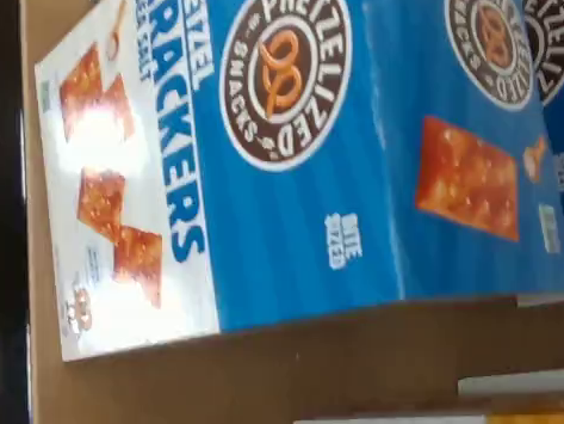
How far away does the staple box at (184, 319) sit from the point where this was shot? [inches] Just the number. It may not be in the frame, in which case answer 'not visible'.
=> not visible
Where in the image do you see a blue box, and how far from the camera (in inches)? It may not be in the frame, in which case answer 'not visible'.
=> (292, 131), 7.8 inches
